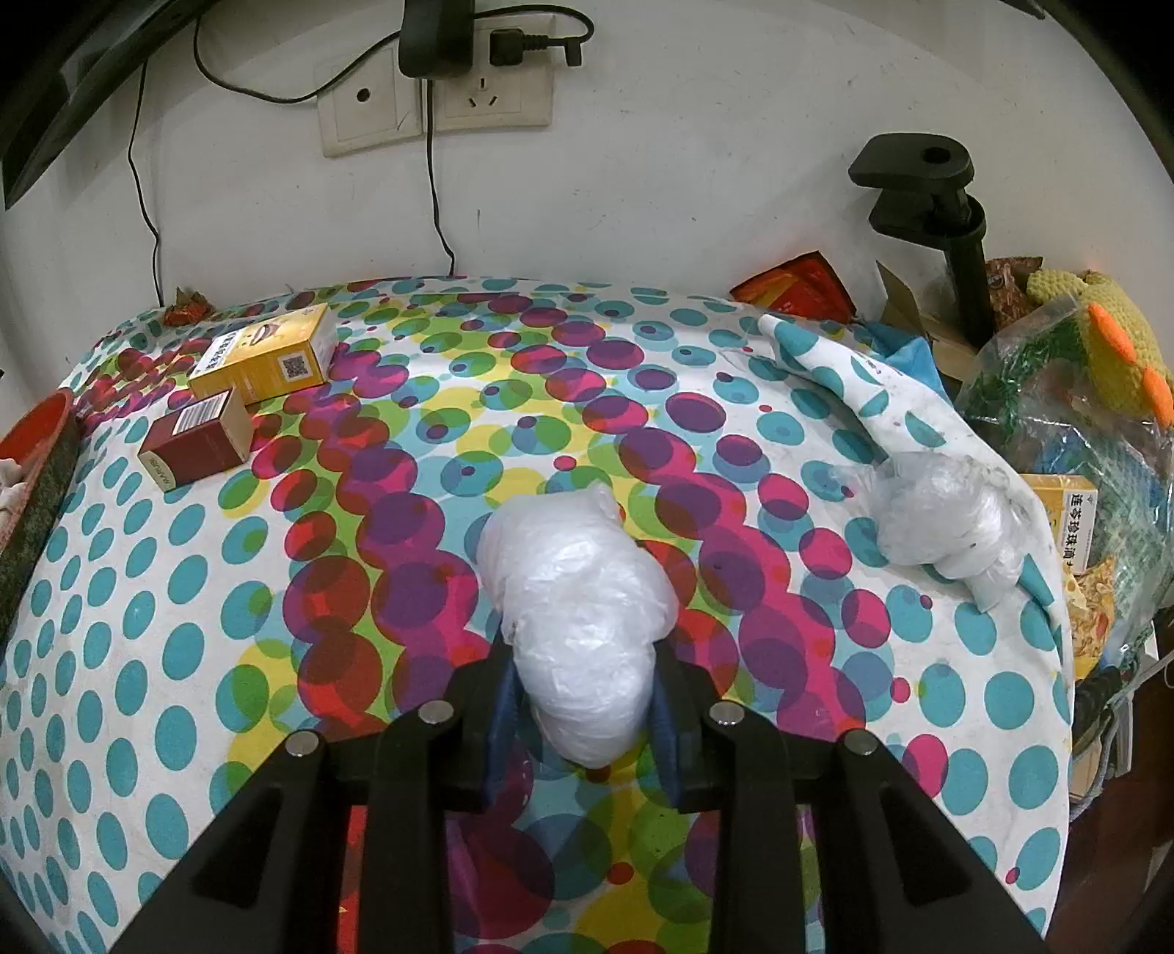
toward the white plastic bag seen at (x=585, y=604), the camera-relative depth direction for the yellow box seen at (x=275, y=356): closer
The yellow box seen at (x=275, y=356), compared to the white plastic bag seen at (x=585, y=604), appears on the left side in the image.
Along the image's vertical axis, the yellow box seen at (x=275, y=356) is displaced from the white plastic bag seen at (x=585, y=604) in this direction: up.
